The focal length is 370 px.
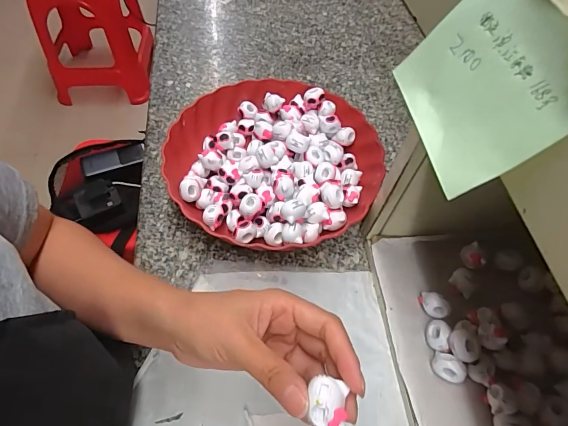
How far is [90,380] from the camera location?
0.716 feet

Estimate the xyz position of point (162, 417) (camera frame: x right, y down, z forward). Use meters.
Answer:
(-0.103, 0.172, 0.304)

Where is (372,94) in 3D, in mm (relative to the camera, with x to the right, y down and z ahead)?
(127, -172, 563)

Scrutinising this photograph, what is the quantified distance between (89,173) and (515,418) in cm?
73.0

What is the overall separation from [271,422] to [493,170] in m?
0.257

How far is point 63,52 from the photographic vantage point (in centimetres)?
194.3

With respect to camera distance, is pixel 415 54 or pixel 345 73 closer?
pixel 415 54

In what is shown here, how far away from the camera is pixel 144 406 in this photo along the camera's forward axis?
0.305m

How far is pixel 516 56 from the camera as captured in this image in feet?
0.589

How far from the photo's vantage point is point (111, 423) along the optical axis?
0.240 meters

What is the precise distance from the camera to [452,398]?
12.80 inches

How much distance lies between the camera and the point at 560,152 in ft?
0.530

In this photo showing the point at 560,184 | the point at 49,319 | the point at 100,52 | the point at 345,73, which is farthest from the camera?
the point at 100,52

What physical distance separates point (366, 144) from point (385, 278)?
16.6 centimetres

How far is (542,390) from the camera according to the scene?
32.8 cm

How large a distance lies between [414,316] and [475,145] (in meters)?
0.217

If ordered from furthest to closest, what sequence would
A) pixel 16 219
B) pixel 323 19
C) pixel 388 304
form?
1. pixel 323 19
2. pixel 388 304
3. pixel 16 219

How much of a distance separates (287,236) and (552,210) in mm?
220

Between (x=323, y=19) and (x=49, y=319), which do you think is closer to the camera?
(x=49, y=319)

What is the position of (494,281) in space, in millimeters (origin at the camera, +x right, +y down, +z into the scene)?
(201, 66, 382)

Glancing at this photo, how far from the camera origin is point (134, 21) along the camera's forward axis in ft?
5.936

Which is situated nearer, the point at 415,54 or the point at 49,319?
the point at 49,319

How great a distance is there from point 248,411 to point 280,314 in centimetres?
13.9
